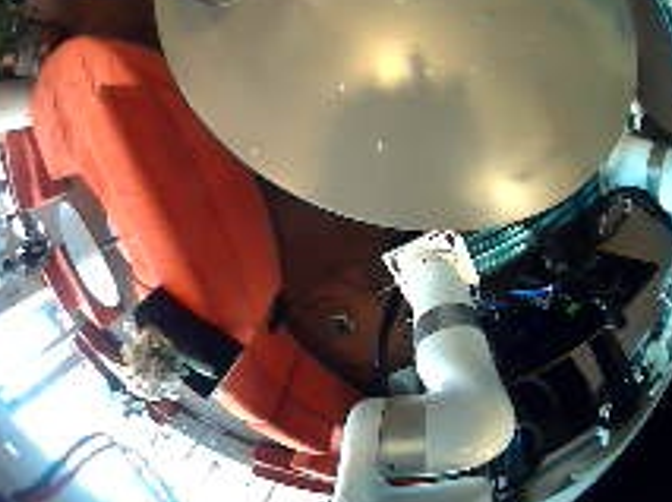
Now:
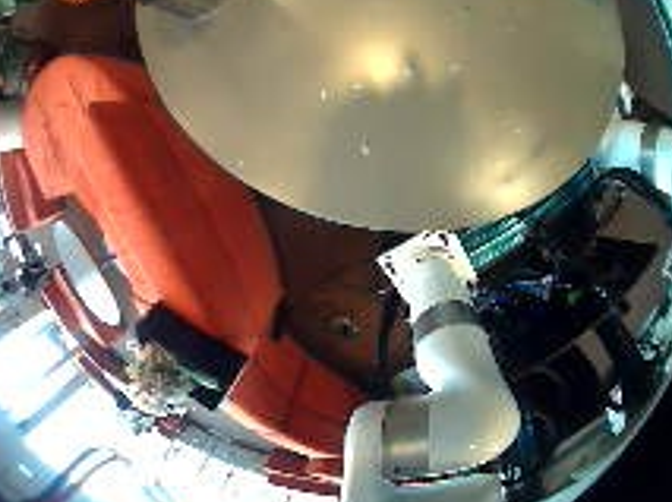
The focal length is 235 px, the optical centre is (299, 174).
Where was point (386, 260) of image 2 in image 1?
[391, 258]
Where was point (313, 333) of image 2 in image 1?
[310, 328]
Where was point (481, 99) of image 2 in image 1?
[496, 103]
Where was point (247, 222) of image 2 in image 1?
[253, 213]
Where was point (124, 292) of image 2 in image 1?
[125, 275]
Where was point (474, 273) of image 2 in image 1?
[478, 276]
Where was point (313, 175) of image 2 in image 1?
[325, 168]
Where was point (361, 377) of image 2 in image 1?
[355, 375]
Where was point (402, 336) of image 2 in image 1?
[403, 336]
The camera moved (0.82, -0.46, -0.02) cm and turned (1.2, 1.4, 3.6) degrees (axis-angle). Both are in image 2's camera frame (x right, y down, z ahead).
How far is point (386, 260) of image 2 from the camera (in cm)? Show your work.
Match in image 1: (391, 258)
Lens distortion: too large to triangulate
Depth by eye ≈ 37.5 cm
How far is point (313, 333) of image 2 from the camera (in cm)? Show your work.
Match in image 1: (310, 328)
Lens distortion: too large to triangulate
Depth by eye ≈ 132.7 cm
